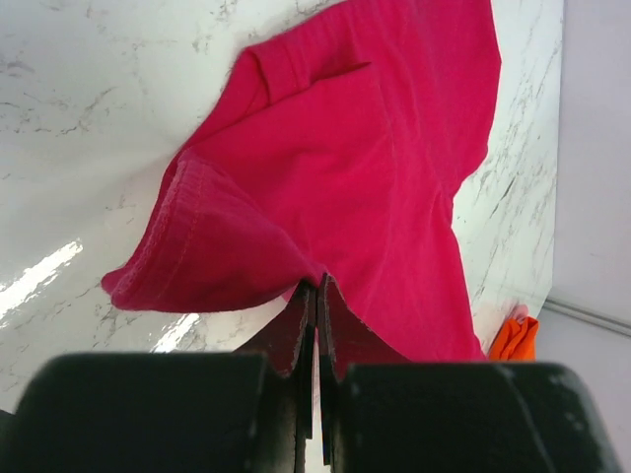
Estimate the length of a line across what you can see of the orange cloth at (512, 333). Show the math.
True size ≈ 6.4 cm
Endpoints: (499, 332), (536, 336)
Apparent size = √((536 - 499)² + (336 - 332)²) = 37 px
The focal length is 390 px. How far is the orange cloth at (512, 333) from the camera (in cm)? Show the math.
Distance from the camera = focal length × true size / apparent size = 390 × 6.4 / 37 = 67.5 cm
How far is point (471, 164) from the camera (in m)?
0.42
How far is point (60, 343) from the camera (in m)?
0.18
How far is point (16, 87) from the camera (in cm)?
14.3
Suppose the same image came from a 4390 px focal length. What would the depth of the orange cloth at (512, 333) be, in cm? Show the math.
Distance from the camera = focal length × true size / apparent size = 4390 × 6.4 / 37 = 759.4 cm
